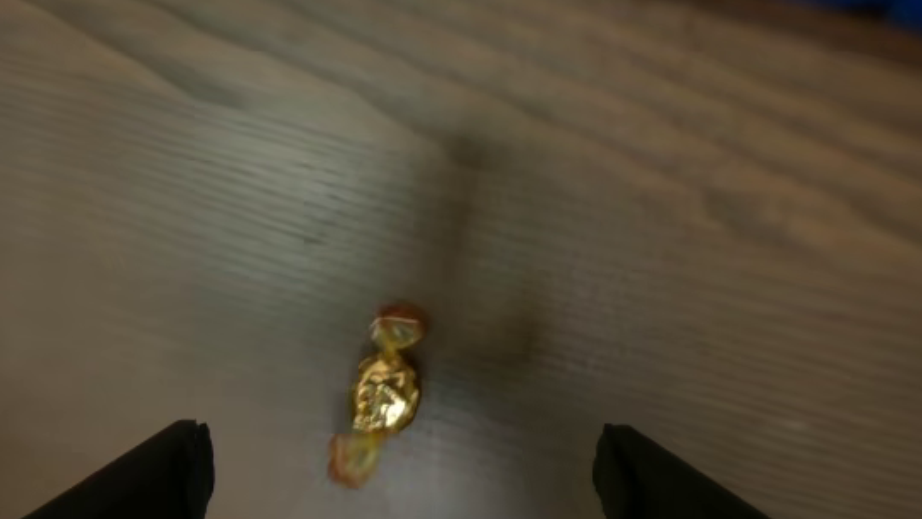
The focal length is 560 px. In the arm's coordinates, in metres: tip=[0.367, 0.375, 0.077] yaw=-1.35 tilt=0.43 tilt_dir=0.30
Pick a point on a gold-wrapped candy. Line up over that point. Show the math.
Gold-wrapped candy: pixel (388, 386)
Spot straight below the gripper: (423, 331)
Offset right in the picture: about -0.010 m
Offset up in the picture: about -0.015 m
Picture right, in the arm's axes = (cos(yaw), sin(yaw)) = (cos(-1.35), sin(-1.35)) = (0.219, -0.976)
Picture up, in the arm's axes = (-sin(yaw), cos(yaw)) = (0.976, 0.219)
Move = offset right * picture right + offset up * picture up = -0.010 * (0.219, -0.976) + (-0.015) * (0.976, 0.219) = (-0.017, 0.006) m
Goal = tip + move = (0.367, 0.375) + (-0.017, 0.006) = (0.350, 0.381) m
Length of the move = sqrt((-0.017)^2 + 0.006^2) = 0.018 m
Already lined up (within 0.02 m)? 0.018 < 0.02, so yes
